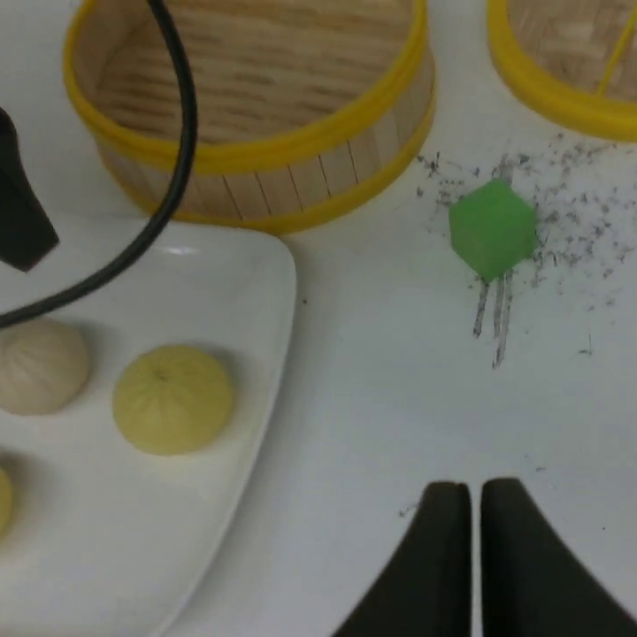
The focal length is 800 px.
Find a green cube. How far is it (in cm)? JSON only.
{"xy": [489, 215], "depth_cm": 42.5}
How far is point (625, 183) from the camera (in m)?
0.473
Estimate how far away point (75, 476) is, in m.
0.399
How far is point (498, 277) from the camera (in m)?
0.444
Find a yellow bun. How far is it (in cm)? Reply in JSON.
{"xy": [175, 396], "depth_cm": 37.3}
